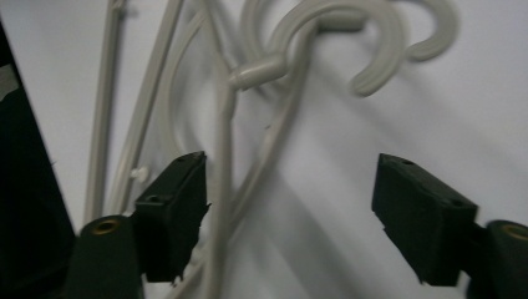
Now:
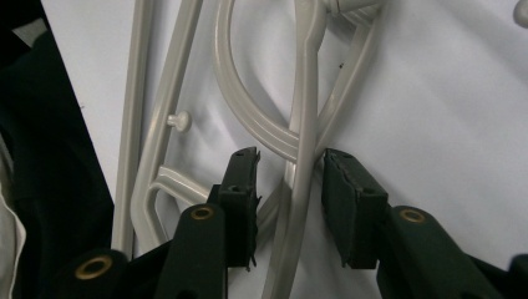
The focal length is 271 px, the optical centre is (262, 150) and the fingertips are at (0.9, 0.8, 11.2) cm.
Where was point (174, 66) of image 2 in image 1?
[138, 128]
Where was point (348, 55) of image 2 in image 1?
[273, 118]
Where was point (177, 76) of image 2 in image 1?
[140, 136]
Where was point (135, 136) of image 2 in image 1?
[97, 185]
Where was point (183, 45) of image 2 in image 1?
[145, 111]
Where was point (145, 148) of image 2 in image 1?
[109, 196]
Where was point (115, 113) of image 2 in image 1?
[84, 168]
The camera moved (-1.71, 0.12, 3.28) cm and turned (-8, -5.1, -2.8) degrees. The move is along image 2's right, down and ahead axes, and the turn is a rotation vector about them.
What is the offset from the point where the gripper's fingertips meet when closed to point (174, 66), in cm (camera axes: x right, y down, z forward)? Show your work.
Match in image 1: (138, 128)
Lens distortion: small
Without the rotation = (138, 128) rotated by (8, 5.1, 2.8) degrees = (166, 85)
Shift in y = 85 - 66 = 19 px
Pixels from centre = 85 - 150 = -65 px
Depth = (focal length * move down - pixels from centre * move ahead) / shift = (271 * 0.12 - (-65) * 3.28) / 19 = (32.52 - (-213.2)) / 19 = 245.72 / 19 = 12.9 cm
Right of the camera = (x - centre x) * depth / focal length = (174 - 262) * 12.9 / 271 = -4.2 cm
Down from the camera = (y - centre y) * depth / focal length = (66 - 150) * 12.9 / 271 = -4.0 cm
Offset = (right, down, depth) - fingertips = (-4.2, -4.0, 12.9) - (0.9, 0.8, 11.2) = (-5.1, -4.8, 1.7) cm
If I closed now, would that point be between the fingertips? no
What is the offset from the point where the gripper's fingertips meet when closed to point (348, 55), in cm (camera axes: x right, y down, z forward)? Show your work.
Match in image 1: (273, 118)
Lens distortion: small
Without the rotation = (273, 118) rotated by (8, 5.1, 2.8) degrees = (301, 80)
Shift in x = 301 - 348 = -47 px
Pixels from centre = 301 - 262 = 39 px
Depth = (focal length * move right - pixels from centre * move ahead) / shift = (271 * (-1.71) - 39 * 3.28) / (-47) = (-463.41 - 127.92) / (-47) = -591.33 / (-47) = 12.6 cm
Right of the camera = (x - centre x) * depth / focal length = (348 - 262) * 12.6 / 271 = 4.0 cm
Down from the camera = (y - centre y) * depth / focal length = (55 - 150) * 12.6 / 271 = -4.4 cm
Offset = (right, down, depth) - fingertips = (4.0, -4.4, 12.6) - (0.9, 0.8, 11.2) = (3.1, -5.2, 1.4) cm
If I closed now, would that point be between the fingertips? no
